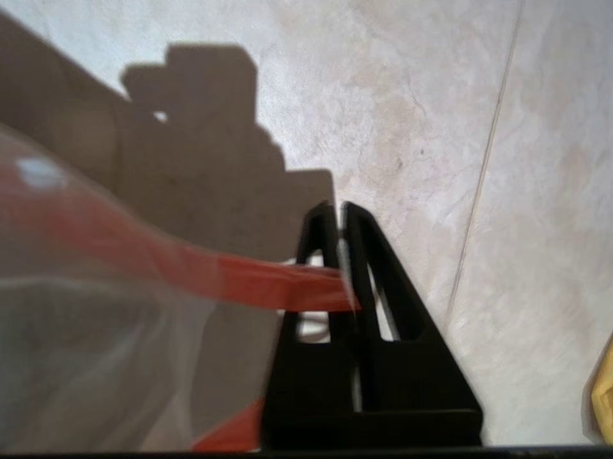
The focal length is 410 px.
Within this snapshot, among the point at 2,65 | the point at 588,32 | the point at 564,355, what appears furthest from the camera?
the point at 564,355

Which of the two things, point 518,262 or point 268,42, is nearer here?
point 268,42

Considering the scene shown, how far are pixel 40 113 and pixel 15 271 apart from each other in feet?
0.276

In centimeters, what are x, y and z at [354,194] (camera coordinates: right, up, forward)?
(3.1, 2.3, 26.8)

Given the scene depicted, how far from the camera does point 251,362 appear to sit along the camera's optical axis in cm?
28.0

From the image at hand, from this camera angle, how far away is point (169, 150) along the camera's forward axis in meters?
0.235

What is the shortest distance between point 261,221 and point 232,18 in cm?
11.7

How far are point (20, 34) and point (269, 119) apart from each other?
13.4 cm

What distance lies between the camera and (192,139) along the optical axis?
0.778 feet

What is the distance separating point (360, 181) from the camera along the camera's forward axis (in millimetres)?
266

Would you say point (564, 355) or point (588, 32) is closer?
point (588, 32)

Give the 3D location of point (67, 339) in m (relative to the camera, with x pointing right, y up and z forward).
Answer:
(-0.129, -0.060, 0.221)

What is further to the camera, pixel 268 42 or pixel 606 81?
pixel 606 81

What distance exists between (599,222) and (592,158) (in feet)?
0.175

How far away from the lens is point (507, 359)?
13.07 inches

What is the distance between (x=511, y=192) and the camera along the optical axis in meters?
0.296

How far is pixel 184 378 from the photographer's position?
0.846 feet

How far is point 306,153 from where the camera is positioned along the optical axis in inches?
10.01

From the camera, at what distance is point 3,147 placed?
7.86 inches

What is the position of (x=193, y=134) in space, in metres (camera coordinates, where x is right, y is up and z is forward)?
(-0.065, 0.055, 0.236)

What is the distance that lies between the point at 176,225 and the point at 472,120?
20.4 centimetres

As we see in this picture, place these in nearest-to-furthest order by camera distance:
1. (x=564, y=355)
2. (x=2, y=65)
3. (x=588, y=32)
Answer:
(x=2, y=65), (x=588, y=32), (x=564, y=355)

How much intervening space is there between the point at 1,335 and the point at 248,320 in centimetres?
13.4
